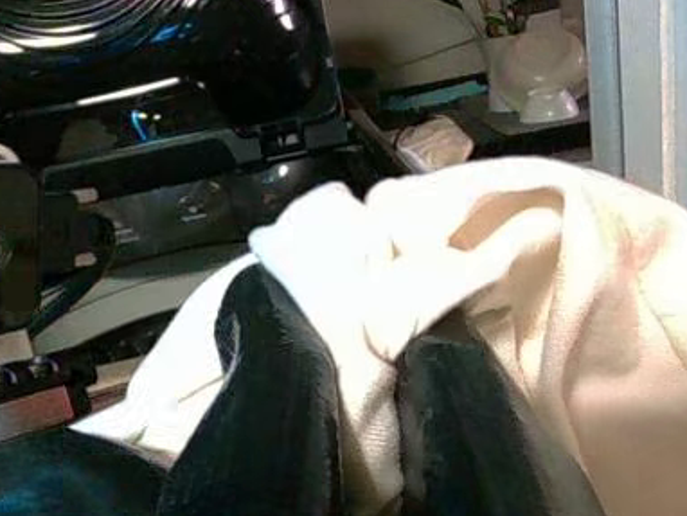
> Give me the depth of the spot at (x=671, y=471).
Options: 37.6 inches | 4.3 inches | 8.9 inches | 18.3 inches
4.3 inches
> Give me the depth of the spot at (x=419, y=207).
Options: 10.9 inches | 3.8 inches | 6.4 inches
3.8 inches
> Give me the depth of the spot at (x=637, y=283).
Options: 4.1 inches | 15.1 inches | 2.1 inches | 7.8 inches
4.1 inches
> Give me the depth of the spot at (x=463, y=360).
Options: 1.5 inches | 3.0 inches
3.0 inches
> Give me the depth of the spot at (x=229, y=13).
Options: 28.3 inches | 16.9 inches
28.3 inches
> Give me the depth of the spot at (x=617, y=392).
Options: 4.1 inches | 2.0 inches
4.1 inches
> Estimate the camera's range to the spot at (x=288, y=400).
Options: 1.3 inches | 2.6 inches
2.6 inches
